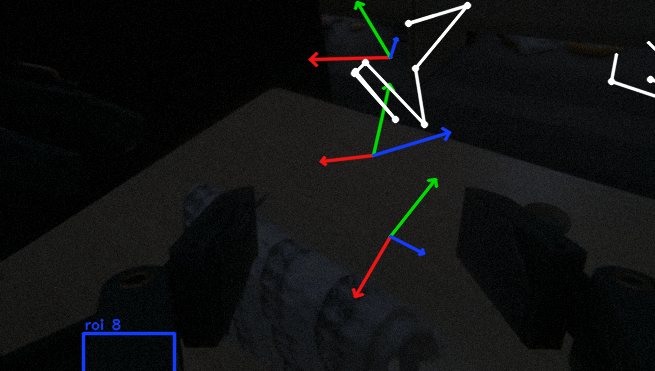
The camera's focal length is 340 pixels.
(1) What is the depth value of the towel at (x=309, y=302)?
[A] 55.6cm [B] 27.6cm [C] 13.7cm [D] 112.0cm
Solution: [C] 13.7cm
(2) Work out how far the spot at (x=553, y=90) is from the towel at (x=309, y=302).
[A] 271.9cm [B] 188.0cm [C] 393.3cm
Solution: [B] 188.0cm
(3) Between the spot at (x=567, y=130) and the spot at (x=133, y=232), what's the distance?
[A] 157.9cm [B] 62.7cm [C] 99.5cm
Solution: [A] 157.9cm
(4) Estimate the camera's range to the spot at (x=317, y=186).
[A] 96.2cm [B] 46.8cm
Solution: [B] 46.8cm
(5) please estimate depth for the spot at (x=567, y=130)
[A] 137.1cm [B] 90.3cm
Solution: [A] 137.1cm
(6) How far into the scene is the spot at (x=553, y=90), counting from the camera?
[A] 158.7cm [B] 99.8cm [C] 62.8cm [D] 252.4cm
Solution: [A] 158.7cm
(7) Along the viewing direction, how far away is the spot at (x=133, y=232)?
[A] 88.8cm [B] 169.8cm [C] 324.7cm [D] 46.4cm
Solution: [D] 46.4cm
